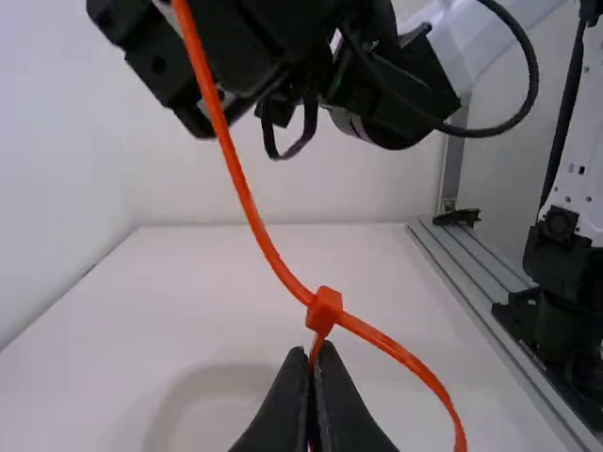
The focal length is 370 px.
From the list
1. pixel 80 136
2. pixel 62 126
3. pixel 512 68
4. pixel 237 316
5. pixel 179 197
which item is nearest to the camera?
pixel 237 316

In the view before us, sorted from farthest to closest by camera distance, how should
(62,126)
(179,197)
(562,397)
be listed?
(179,197)
(62,126)
(562,397)

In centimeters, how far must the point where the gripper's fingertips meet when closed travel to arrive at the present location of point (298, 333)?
44.4

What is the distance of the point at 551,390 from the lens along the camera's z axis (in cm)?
38.7

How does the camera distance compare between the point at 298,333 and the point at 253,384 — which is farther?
the point at 298,333

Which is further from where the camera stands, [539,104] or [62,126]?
[539,104]

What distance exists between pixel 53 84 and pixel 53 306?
38.5cm

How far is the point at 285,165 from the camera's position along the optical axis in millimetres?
897

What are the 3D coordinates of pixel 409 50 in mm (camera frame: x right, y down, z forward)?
(63, -113, 231)

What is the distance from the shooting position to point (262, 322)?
54.8cm

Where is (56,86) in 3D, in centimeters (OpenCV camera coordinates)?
(-45.1, -25.5, 64.7)

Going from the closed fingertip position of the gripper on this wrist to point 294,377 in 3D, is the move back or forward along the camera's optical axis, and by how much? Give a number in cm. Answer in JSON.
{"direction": "back", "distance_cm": 2.1}

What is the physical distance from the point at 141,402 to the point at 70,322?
230 millimetres

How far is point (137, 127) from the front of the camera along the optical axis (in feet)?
2.784

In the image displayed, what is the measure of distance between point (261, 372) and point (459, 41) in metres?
0.397

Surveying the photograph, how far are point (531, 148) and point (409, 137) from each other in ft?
2.485

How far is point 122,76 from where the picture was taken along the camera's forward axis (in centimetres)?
80.6

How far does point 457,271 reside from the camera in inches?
25.12

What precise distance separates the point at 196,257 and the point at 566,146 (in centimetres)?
64.6

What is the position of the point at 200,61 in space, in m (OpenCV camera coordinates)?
(-0.032, -0.049, 0.107)

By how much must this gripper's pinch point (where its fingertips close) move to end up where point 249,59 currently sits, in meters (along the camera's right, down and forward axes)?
(-0.022, -0.094, 0.034)

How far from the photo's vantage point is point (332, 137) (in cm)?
87.1

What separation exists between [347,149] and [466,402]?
0.621 metres

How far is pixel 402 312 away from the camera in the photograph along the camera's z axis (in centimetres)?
57.2

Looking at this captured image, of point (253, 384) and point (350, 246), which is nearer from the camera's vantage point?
point (253, 384)

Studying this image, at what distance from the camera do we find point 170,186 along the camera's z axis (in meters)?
0.907

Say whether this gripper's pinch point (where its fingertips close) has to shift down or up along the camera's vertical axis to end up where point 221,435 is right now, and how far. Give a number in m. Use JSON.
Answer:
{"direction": "down", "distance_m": 0.172}
